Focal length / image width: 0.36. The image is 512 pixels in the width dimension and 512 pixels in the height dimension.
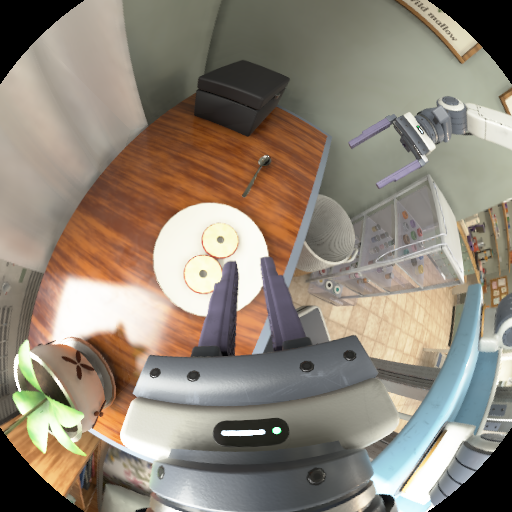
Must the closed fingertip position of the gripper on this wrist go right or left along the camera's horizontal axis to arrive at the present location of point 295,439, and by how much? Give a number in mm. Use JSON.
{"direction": "right", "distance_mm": 16}

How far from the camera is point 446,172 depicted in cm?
45.1

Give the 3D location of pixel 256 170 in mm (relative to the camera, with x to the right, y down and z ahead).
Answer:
(1, -192, 386)

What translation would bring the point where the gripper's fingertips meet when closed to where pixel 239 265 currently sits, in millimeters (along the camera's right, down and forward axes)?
(-22, 6, 153)

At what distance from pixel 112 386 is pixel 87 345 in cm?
8.1

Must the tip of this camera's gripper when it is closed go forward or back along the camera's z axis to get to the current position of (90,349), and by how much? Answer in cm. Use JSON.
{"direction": "forward", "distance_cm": 2.8}

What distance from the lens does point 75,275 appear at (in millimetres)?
226

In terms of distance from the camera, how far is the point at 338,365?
0.048 m

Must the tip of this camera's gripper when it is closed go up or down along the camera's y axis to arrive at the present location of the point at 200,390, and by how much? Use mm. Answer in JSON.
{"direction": "down", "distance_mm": 31}

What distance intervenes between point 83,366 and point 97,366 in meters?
0.064

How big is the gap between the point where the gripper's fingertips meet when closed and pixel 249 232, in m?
0.175

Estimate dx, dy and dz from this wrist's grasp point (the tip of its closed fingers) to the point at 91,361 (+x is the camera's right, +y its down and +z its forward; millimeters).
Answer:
(-272, 168, 20)

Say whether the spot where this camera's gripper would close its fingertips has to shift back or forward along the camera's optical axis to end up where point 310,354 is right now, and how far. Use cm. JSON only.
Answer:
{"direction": "back", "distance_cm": 11.4}

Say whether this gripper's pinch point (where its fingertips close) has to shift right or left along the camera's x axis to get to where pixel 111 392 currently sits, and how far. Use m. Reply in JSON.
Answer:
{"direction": "left", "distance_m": 0.242}

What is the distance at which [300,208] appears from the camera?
1.300ft

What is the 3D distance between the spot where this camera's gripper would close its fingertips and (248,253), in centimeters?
16.2

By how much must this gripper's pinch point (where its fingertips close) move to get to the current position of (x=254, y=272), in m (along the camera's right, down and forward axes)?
(0.004, 0.018, 0.154)

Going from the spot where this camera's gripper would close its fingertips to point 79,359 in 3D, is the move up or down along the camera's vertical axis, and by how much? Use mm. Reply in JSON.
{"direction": "down", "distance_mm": 137}

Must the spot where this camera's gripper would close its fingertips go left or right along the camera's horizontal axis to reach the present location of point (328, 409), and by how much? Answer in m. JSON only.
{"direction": "right", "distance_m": 0.025}

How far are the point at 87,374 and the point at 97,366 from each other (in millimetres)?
62
